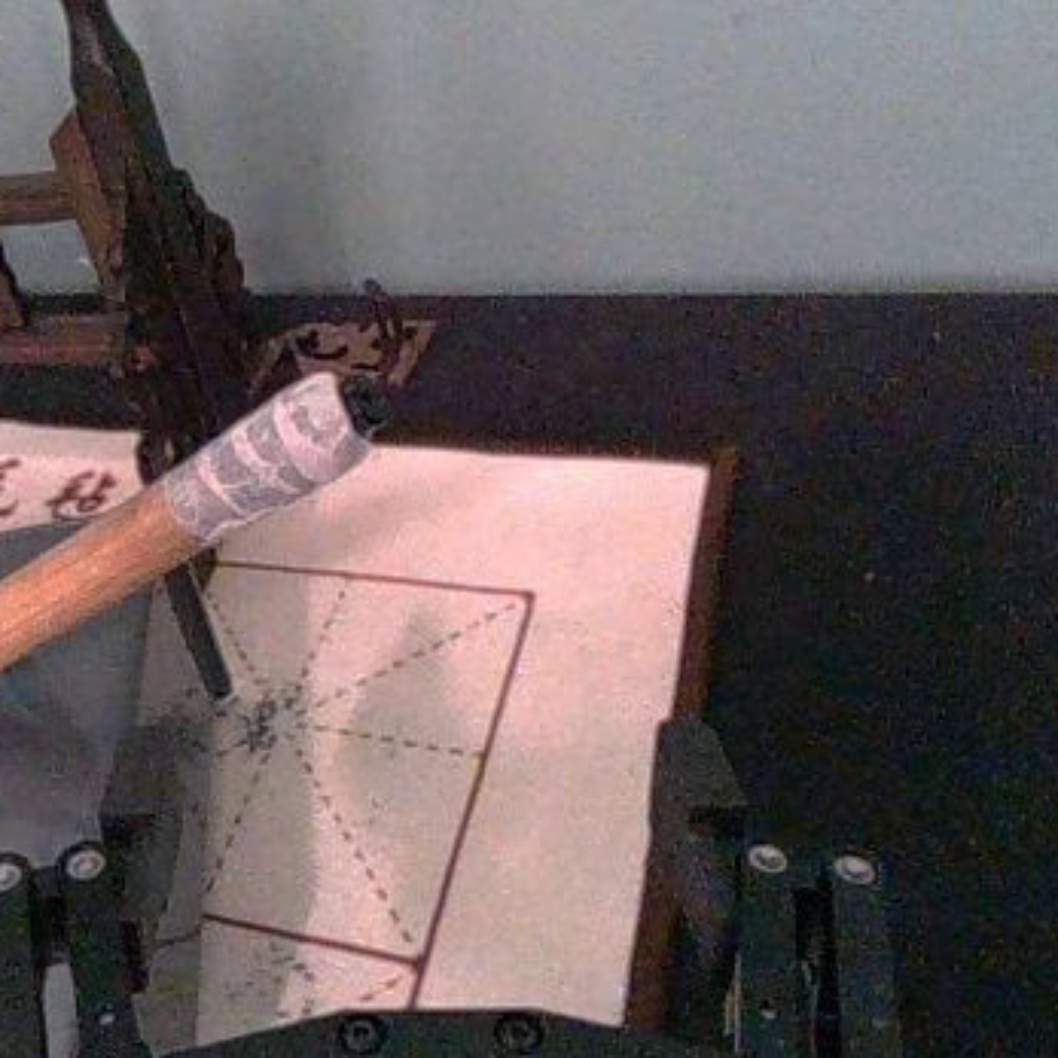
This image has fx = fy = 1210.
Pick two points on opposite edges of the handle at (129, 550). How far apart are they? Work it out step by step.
Real span ≈ 1.3 cm
Opposite edges: (108, 513), (148, 581)
Apparent span = √((148 − 108)² + (581 − 513)²) = 79 px
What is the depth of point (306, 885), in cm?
25.3
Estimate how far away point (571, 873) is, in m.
0.243
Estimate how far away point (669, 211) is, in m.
0.393
